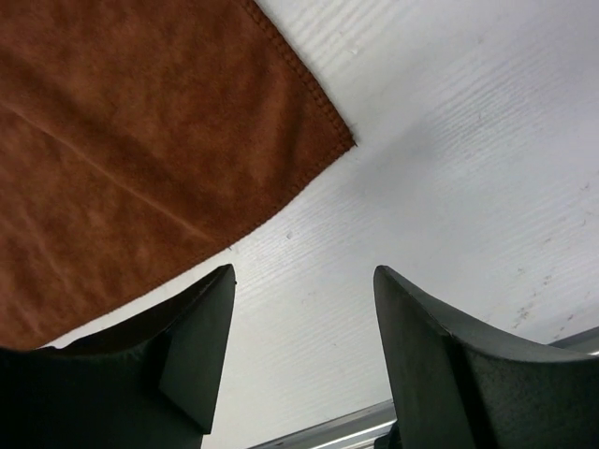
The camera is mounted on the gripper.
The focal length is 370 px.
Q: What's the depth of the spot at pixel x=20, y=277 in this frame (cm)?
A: 29.1cm, roughly.
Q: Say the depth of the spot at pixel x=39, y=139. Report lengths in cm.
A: 23.0cm from the camera.
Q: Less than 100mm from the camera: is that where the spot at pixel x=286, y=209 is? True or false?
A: False.
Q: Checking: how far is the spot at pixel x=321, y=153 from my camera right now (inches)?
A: Close to 7.9in.
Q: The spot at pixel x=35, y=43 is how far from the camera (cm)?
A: I'd estimate 20.4cm.
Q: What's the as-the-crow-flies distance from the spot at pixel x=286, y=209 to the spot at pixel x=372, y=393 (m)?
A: 0.156m or so.
